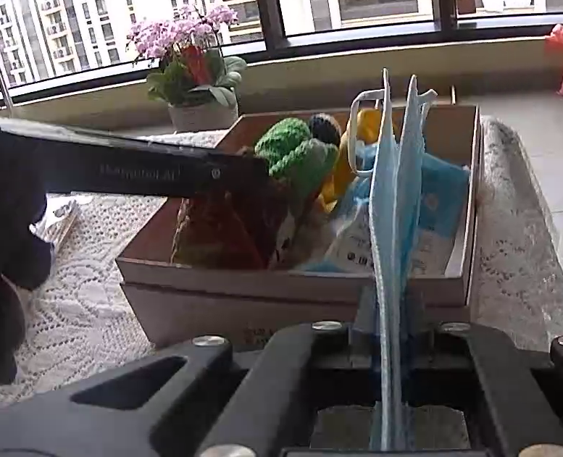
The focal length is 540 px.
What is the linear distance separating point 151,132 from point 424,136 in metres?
2.009

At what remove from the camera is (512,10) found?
183.4 centimetres

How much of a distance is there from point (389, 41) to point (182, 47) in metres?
0.783

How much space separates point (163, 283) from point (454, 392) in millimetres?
230

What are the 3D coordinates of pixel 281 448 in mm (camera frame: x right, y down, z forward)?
(-1, 28, 65)

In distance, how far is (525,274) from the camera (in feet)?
1.041

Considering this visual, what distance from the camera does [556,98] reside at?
1.731 meters

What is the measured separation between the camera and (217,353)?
0.091 meters

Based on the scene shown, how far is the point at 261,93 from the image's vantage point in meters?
2.158

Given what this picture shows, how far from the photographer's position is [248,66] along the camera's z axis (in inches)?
83.07

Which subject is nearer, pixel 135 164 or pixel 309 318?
pixel 135 164

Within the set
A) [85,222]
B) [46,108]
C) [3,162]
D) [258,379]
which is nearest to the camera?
[258,379]

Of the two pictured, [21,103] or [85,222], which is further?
[21,103]

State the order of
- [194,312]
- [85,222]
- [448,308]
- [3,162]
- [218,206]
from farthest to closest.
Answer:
[85,222] → [194,312] → [218,206] → [448,308] → [3,162]

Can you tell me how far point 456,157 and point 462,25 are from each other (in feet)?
5.673

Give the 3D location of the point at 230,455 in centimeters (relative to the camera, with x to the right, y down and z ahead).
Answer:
(-0.7, 2.7, 6.2)

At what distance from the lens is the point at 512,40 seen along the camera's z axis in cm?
178.2

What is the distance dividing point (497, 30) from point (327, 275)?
1.903m

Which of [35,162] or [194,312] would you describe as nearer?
[35,162]

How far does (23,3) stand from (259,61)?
1.290m

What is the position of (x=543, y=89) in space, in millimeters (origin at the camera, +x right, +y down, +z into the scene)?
(973, -517, 1810)

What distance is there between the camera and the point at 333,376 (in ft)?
0.310

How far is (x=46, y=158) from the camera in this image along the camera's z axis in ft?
0.624
